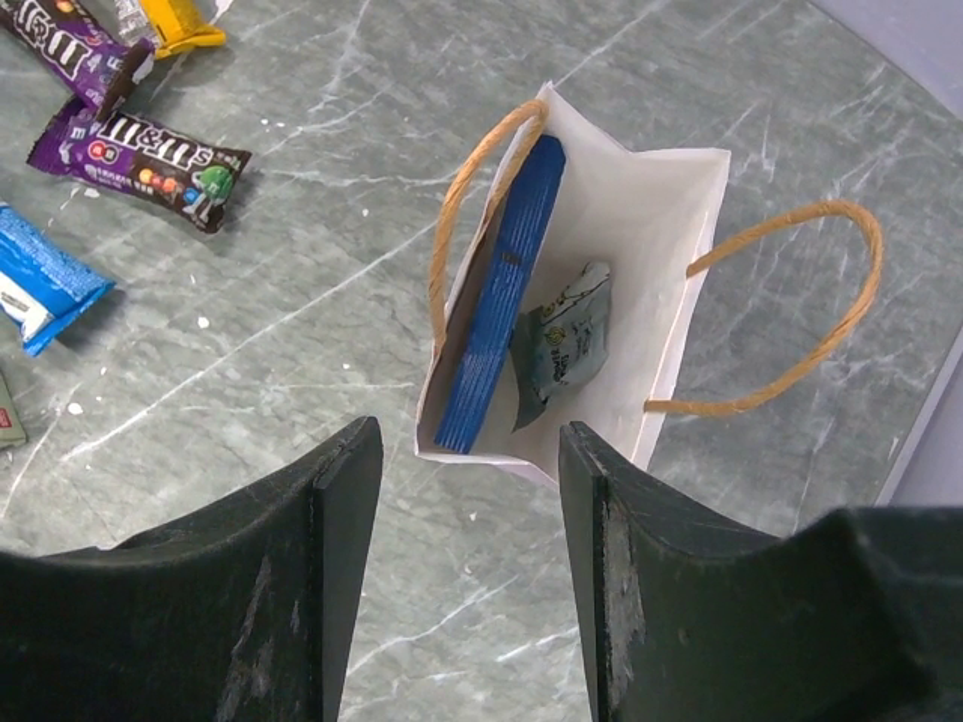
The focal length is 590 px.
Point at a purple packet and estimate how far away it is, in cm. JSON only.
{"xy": [128, 154], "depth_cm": 36.9}
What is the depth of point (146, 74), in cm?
39.8
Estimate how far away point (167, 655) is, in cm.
5.5
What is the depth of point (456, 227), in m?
0.422
